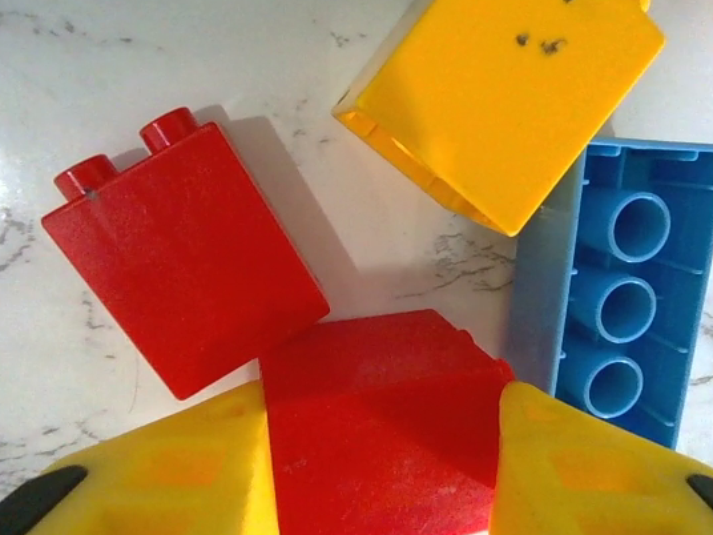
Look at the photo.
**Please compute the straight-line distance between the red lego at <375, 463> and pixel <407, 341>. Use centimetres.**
2.4 centimetres

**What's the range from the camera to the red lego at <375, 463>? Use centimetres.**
8.5 centimetres

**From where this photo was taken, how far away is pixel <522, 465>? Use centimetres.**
6.6 centimetres

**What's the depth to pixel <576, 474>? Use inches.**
2.8 inches

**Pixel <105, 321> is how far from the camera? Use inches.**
4.1 inches

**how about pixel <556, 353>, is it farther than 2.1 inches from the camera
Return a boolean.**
true

